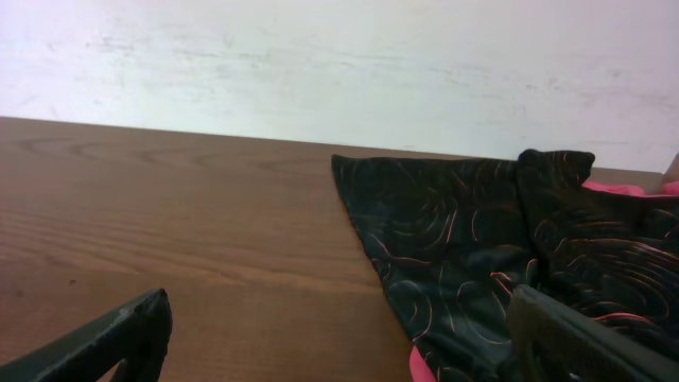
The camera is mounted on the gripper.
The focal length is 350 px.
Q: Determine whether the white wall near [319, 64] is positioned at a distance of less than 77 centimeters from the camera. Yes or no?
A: yes
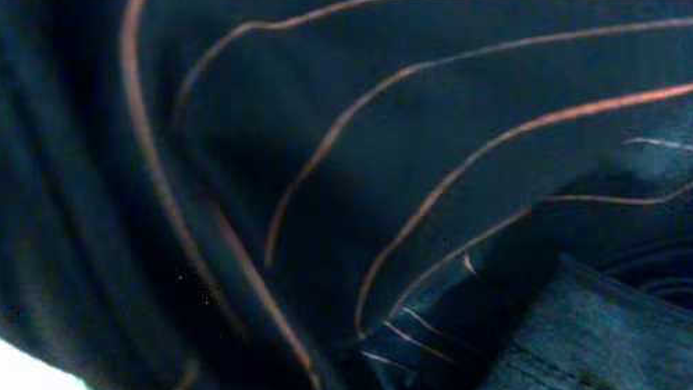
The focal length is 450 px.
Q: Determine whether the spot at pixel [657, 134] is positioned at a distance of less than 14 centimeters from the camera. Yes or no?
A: yes
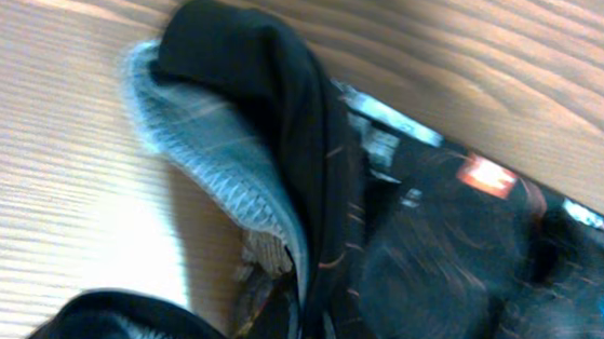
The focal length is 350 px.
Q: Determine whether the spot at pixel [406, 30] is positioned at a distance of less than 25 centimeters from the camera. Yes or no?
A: yes
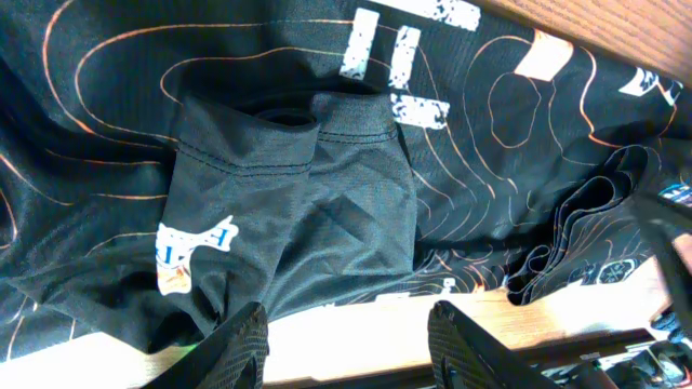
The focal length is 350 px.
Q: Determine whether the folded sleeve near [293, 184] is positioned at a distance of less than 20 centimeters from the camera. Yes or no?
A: yes
